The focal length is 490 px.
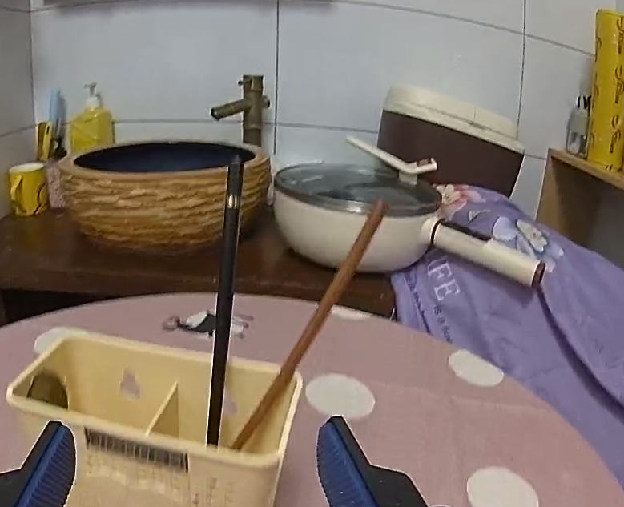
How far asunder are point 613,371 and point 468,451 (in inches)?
12.78

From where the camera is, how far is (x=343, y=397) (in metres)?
0.48

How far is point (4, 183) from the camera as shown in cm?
92.2

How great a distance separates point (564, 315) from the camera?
661mm

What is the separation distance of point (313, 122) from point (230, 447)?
37.38 inches

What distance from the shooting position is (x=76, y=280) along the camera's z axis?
705 mm

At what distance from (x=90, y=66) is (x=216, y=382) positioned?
1037 millimetres

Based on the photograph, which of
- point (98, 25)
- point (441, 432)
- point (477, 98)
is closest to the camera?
point (441, 432)

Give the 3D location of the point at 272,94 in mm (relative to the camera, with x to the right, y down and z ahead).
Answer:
(-77, -361, 1080)

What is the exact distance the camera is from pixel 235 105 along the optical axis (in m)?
0.96

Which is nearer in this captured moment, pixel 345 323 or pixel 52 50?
pixel 345 323

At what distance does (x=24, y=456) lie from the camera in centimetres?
34.3

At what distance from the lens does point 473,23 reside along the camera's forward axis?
103.9 cm

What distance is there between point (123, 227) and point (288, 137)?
0.51 meters

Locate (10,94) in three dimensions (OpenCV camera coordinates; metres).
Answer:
(-0.653, -0.382, 0.917)

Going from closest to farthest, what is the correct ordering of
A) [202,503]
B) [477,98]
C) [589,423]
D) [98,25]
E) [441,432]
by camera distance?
[202,503] < [441,432] < [589,423] < [98,25] < [477,98]

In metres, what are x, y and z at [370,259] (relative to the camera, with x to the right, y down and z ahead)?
(0.089, 0.008, 0.746)

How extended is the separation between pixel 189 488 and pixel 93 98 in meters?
1.02

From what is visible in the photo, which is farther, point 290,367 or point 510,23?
point 510,23

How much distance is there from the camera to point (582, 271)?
2.371ft

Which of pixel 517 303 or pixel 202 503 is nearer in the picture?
pixel 202 503

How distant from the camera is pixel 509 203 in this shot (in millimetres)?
882

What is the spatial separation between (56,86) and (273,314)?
0.84m
